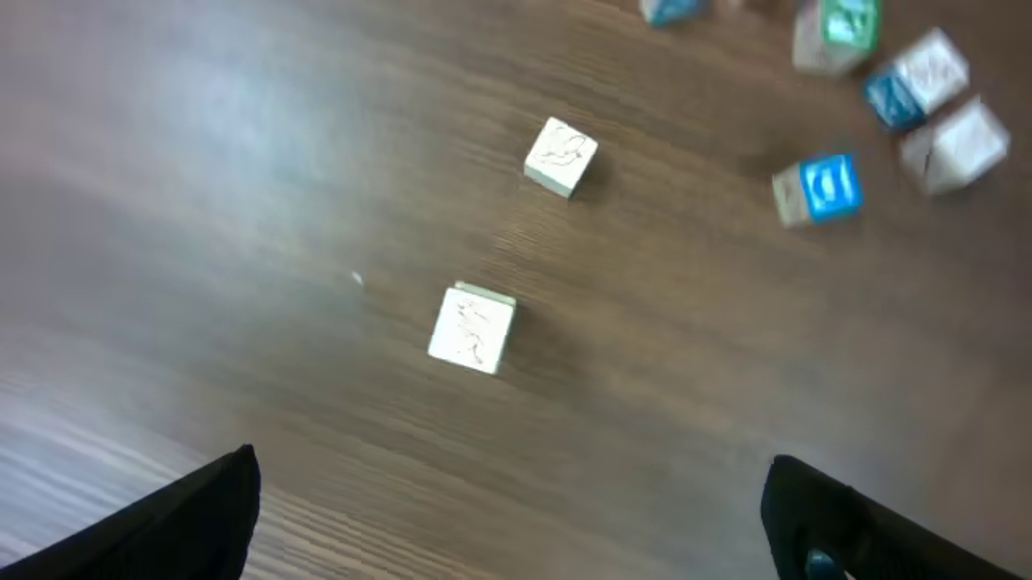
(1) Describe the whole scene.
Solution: Several small cubes lie on a dark brown wood-grain surface, with two white ones near the middle and a looser group toward the upper right that includes blue and green faces. Two black gripper fingers reach in from the bottom corners. Light reflects off the surface on the left side.
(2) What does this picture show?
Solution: It shows a gripper's black fingers above a brown wood-grain surface with small white, blue and green cubes scattered on it.
(3) What's the minimum gripper opening that fits around the single pale cube at (561, 157) in centimetres?
Solution: For the single pale cube at (561, 157), the width is 3.3 cm.
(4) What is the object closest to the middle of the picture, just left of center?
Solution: It is a small white cube with thin dark markings on its top face.
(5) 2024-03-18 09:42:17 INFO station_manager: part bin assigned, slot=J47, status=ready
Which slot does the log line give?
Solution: The log line gives slot J47.
